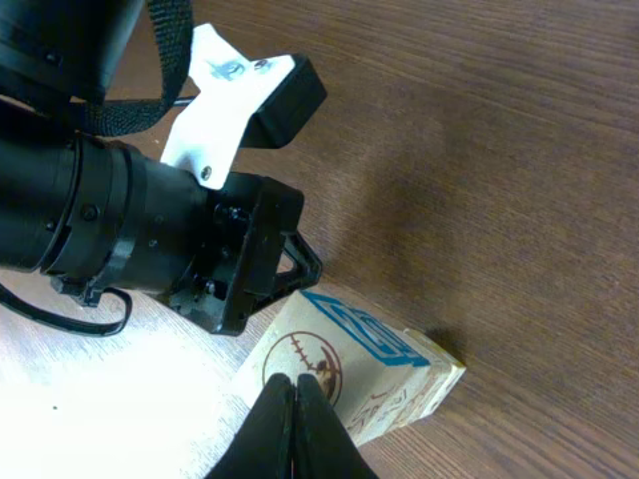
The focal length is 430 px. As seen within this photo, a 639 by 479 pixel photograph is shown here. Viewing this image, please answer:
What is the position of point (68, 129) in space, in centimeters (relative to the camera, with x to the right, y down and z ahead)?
(-8.8, -3.9, 14.6)

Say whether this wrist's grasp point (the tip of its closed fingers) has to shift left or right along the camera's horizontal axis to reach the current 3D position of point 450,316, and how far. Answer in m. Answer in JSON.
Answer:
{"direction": "right", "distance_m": 0.075}

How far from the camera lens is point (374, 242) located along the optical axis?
26.4cm

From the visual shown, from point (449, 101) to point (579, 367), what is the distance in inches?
6.36

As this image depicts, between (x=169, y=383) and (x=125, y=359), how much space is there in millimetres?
52

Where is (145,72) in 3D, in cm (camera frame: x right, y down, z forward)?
(-17.7, -17.0, 42.8)

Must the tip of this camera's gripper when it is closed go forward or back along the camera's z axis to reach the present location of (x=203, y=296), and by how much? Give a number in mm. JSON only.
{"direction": "forward", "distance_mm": 81}

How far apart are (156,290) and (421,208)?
155 millimetres

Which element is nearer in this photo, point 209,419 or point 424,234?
point 424,234

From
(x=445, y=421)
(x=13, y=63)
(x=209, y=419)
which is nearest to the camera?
(x=13, y=63)

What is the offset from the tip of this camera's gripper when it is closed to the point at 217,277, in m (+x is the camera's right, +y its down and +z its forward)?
(-0.035, -0.019, 0.079)

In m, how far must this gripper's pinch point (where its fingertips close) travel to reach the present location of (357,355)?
0.023

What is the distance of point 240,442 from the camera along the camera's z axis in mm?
63

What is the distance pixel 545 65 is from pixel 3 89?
0.259m

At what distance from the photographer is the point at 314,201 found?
11.49 inches

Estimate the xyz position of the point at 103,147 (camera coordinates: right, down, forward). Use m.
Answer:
(-0.081, -0.035, 0.157)

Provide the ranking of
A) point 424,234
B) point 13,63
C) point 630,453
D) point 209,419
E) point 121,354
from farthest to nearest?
point 121,354 > point 209,419 > point 424,234 > point 630,453 > point 13,63

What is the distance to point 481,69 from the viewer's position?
26.4 centimetres

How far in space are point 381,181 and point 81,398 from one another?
0.293m

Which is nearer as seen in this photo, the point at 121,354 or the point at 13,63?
the point at 13,63

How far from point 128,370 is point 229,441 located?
10.8cm

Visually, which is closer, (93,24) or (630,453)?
(93,24)

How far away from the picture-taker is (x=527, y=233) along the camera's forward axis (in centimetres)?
22.8

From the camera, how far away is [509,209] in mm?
235

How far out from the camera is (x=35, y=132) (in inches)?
5.36

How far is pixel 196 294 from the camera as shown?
0.585 feet

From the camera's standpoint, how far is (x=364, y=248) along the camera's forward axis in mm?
267
